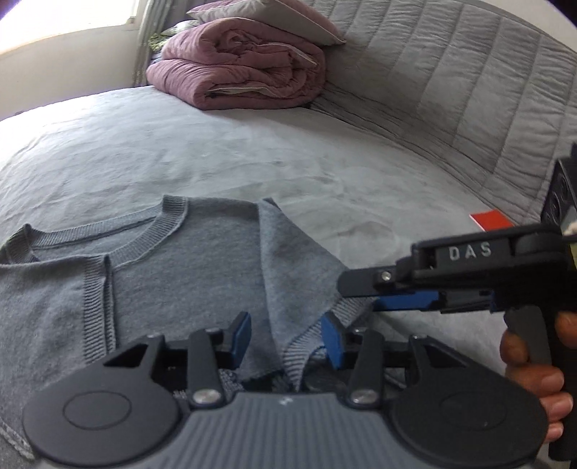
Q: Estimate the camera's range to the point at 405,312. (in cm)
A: I'd estimate 22.4cm.
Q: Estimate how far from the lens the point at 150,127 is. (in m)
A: The camera is 0.493m from the point at 150,127.
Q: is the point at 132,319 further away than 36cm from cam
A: No
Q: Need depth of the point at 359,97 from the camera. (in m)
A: Maybe 0.805m.
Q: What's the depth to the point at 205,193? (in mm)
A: The depth is 317mm.
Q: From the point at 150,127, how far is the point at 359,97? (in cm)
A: ~69.4cm
